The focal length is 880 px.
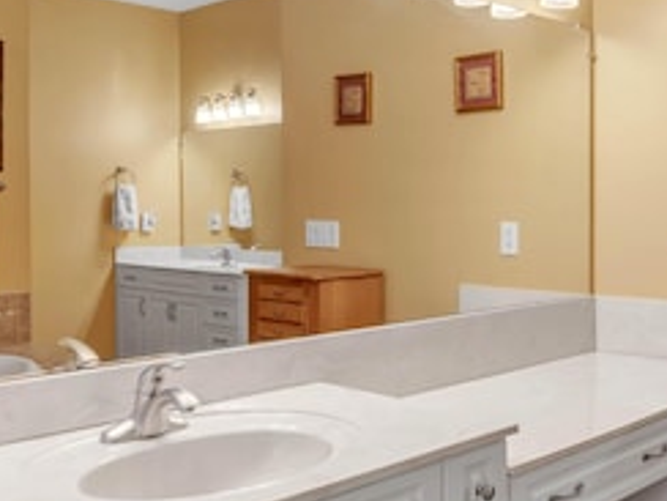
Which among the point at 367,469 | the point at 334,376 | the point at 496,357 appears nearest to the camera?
the point at 367,469

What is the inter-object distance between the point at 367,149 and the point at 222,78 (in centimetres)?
44

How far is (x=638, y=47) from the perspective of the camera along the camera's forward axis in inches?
104

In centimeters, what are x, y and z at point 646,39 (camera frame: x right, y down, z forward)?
(97, -65, 262)

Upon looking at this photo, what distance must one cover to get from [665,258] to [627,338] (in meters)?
0.28

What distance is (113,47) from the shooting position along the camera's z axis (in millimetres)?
1768

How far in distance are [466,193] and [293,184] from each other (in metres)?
0.60

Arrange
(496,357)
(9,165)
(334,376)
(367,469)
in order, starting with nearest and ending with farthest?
1. (367,469)
2. (9,165)
3. (334,376)
4. (496,357)

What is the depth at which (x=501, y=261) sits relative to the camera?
2.50 m

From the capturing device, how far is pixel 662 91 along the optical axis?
259 cm

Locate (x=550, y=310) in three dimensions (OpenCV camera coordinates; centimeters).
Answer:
(65, 18, 260)

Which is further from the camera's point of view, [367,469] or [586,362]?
[586,362]

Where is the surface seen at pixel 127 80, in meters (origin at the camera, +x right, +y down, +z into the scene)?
(-0.41, -0.34, 1.79)

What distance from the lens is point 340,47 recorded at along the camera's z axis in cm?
212

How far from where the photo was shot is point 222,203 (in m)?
1.94

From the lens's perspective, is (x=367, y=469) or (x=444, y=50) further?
(x=444, y=50)

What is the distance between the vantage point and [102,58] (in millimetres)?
1760

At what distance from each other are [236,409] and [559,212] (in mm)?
1335

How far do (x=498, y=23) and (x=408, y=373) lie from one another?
1.04 metres

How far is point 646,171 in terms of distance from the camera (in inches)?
104

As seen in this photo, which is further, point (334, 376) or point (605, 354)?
point (605, 354)

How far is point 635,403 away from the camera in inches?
81.3

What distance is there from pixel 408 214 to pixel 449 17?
568 millimetres
